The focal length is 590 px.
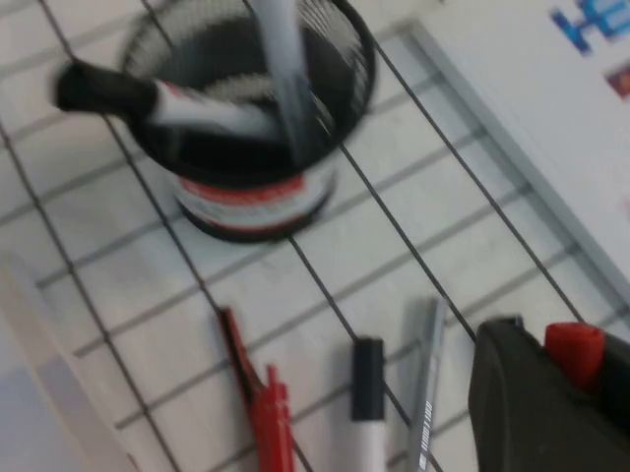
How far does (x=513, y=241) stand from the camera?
0.295 metres

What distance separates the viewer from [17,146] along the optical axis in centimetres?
30.6

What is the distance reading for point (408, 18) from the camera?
337 mm

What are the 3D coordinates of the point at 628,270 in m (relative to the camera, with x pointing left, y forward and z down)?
(-0.149, 0.280, 0.013)

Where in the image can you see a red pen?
(575, 348)

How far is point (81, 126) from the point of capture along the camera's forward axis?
31.1 centimetres

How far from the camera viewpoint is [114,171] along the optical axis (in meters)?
0.303

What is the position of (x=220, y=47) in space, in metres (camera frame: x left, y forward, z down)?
(0.036, 0.248, -0.082)

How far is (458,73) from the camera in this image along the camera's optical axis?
12.44 inches

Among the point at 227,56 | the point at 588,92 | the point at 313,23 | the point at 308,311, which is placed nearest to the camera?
the point at 313,23

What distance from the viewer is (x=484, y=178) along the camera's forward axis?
30.5cm

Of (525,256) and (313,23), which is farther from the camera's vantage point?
(525,256)

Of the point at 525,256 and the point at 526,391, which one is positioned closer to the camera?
the point at 526,391

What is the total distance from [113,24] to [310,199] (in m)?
0.170

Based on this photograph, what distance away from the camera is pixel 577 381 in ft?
0.315

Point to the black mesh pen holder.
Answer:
(251, 147)

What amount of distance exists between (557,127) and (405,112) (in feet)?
0.251

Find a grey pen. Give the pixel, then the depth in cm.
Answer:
(281,69), 23.0 cm

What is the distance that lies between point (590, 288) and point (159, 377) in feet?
0.678

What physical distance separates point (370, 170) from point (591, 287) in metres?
0.120

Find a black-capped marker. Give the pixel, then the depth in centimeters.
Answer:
[148,97], 18.6 centimeters
